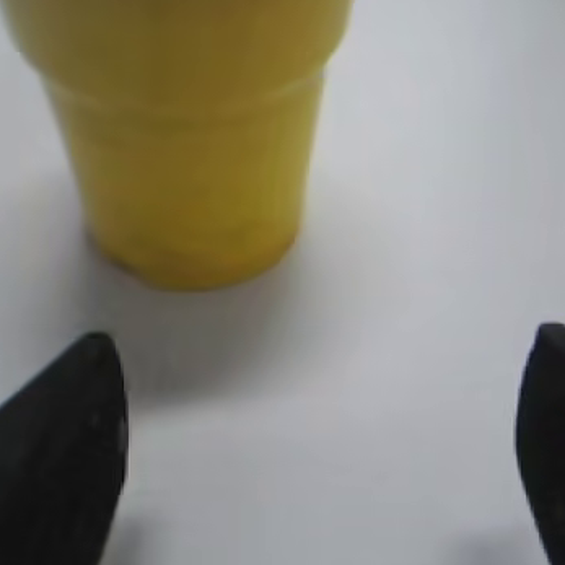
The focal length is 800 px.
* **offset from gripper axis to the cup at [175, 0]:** left 20 millimeters and up 57 millimeters
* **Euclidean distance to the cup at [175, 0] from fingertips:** 61 millimeters
